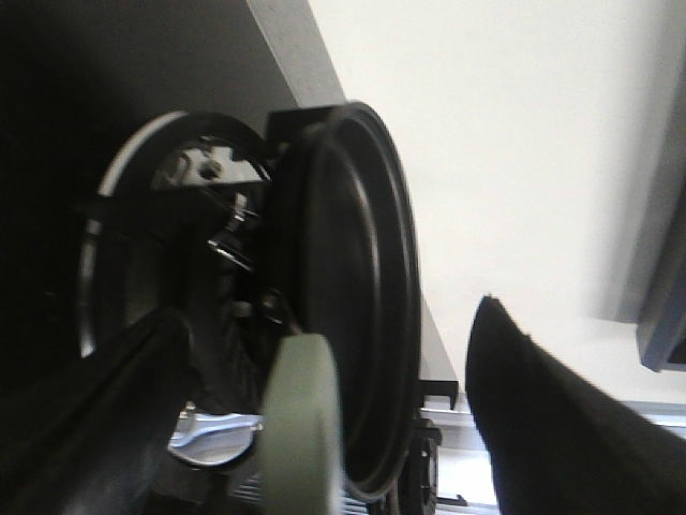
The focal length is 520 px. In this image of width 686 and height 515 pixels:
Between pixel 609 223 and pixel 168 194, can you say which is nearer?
pixel 168 194

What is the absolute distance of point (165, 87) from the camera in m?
0.242

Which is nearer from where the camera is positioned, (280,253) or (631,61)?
(280,253)

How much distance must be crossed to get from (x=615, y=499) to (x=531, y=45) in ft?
1.412

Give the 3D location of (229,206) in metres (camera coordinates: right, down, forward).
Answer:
(-0.035, -0.008, 0.161)

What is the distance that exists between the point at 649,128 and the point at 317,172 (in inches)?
16.97

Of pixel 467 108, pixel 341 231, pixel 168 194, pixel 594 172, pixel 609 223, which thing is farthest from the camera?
pixel 609 223

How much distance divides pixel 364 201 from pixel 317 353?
173 millimetres

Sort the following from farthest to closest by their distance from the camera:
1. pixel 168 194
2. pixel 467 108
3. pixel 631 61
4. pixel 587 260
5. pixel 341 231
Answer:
pixel 587 260 > pixel 467 108 > pixel 631 61 > pixel 341 231 > pixel 168 194

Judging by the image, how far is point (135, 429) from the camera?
3.47 inches

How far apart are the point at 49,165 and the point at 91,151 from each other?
2.0 centimetres

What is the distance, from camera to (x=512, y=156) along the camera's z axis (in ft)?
1.806

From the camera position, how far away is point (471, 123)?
1.711 ft

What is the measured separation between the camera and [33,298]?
17.1cm

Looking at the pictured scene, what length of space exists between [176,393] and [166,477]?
0.432ft

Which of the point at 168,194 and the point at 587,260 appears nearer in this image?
the point at 168,194

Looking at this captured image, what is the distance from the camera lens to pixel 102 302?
0.604ft

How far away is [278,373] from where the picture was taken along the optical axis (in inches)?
4.22

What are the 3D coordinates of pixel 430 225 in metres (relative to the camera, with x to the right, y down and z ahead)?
(0.113, -0.010, 0.684)

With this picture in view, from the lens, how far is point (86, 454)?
71mm

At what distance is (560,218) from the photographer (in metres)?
0.628

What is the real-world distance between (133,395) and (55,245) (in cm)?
11.6

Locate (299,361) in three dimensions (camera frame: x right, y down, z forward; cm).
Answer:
(-0.9, 2.7, 11.2)
